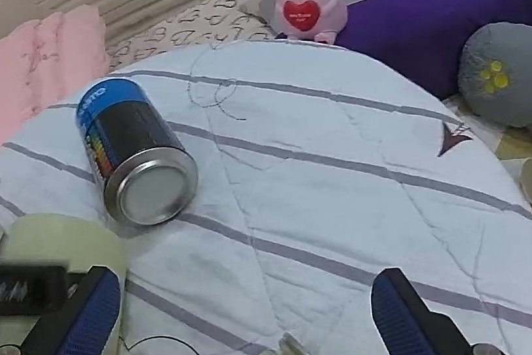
At what distance from the camera does the CoolTowel can @ (147, 174) appear (centimetres)? Answer: 24
Measured side to side, is the CoolTowel can @ (147, 174) larger than 3 centimetres? Answer: yes
